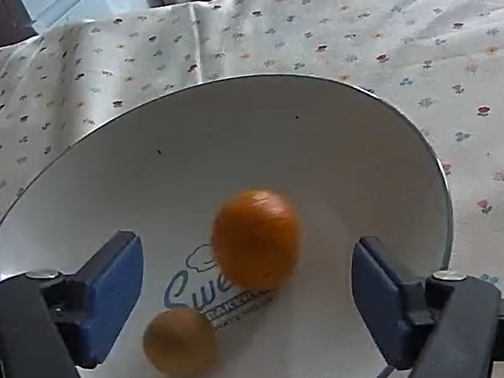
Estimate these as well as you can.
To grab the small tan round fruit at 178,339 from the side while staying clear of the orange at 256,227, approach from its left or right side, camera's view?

left

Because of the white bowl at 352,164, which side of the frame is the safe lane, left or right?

left

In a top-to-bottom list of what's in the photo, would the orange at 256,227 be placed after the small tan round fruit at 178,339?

no

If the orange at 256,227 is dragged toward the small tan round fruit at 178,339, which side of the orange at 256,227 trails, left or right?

right

